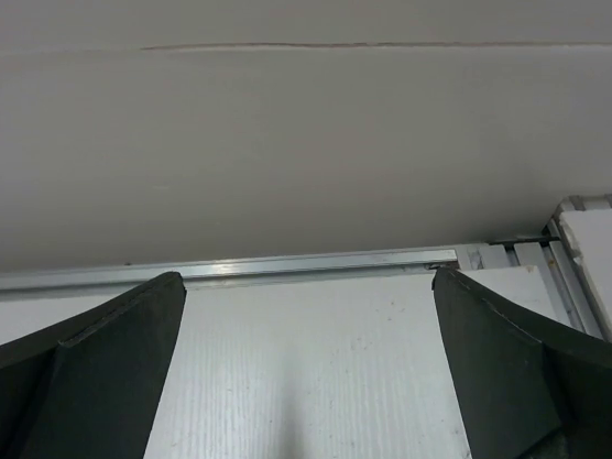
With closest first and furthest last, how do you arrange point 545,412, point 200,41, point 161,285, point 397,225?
point 545,412
point 161,285
point 200,41
point 397,225

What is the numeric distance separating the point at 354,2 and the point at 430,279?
190 mm

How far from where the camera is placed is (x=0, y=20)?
0.201 meters

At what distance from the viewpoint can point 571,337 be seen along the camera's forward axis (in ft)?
0.271

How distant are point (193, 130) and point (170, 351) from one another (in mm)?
164

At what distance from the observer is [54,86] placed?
9.18 inches

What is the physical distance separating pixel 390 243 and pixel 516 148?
134 mm

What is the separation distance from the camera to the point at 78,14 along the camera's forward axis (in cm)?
20.1

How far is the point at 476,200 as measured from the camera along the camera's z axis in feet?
1.146

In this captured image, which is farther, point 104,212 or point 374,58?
point 104,212

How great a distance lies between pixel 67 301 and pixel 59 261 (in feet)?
0.273

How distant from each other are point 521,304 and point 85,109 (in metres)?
0.310

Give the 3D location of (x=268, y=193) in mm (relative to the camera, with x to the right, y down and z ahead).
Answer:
(-28, -27, 323)

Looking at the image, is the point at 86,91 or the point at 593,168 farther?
the point at 593,168

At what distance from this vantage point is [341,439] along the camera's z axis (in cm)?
25.3

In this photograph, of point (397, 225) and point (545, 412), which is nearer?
point (545, 412)

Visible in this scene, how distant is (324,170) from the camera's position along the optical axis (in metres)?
0.306

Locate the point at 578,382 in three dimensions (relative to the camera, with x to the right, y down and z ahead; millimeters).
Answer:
(41, 23, 63)

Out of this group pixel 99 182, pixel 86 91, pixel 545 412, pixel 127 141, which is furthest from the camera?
pixel 99 182

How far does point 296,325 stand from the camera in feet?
0.955

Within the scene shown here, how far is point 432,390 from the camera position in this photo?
0.266 m

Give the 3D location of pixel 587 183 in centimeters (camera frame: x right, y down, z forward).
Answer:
(22.9, -3.8, 34.1)

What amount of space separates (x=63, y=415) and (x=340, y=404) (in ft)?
0.666
